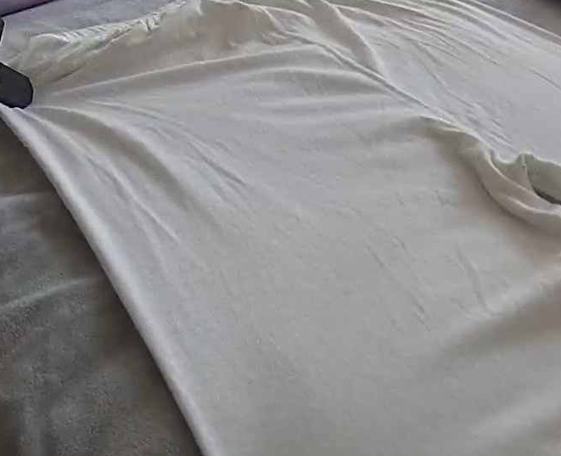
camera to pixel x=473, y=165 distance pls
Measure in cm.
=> 27.7cm
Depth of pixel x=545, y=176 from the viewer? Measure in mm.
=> 267mm
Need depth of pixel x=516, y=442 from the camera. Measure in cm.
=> 17.5cm
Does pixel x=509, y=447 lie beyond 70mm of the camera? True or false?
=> true
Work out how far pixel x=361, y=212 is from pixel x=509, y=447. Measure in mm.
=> 109mm
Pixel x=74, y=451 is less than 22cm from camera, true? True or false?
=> true
